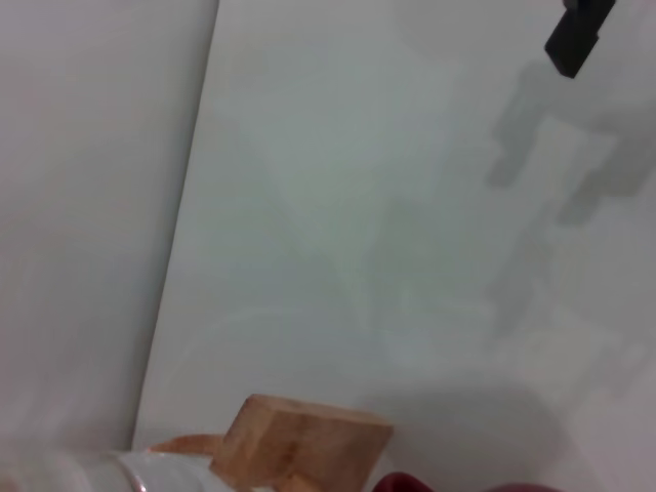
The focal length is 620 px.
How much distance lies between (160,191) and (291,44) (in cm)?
14.2

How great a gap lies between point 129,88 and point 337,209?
0.542 feet

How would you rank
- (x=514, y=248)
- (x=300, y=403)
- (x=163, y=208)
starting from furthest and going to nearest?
1. (x=163, y=208)
2. (x=514, y=248)
3. (x=300, y=403)

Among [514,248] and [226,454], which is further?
[514,248]

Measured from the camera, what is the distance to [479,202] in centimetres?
35.8

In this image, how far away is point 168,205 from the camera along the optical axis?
1.489ft

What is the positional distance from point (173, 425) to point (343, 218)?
0.17 metres

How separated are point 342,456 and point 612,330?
5.73 inches

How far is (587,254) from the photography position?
0.32m

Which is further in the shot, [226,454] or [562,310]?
[562,310]

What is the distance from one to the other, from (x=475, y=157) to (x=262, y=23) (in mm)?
205

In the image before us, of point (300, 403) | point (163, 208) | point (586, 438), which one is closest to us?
point (300, 403)

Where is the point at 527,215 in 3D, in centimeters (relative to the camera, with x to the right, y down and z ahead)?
(11.3, -1.8, 34.4)

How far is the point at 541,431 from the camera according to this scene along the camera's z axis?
1.020 feet

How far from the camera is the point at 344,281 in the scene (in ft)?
1.25

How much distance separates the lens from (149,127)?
0.44 m

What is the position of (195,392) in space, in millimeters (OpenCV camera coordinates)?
(-81, 93, 406)

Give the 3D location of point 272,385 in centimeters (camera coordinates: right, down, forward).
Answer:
(-3.0, 8.4, 38.4)

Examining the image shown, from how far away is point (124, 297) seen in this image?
421 millimetres

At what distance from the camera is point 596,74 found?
0.35 meters

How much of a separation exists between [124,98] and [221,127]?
7.1cm

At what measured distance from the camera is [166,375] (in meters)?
0.42

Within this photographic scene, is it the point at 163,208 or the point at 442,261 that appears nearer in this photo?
the point at 442,261
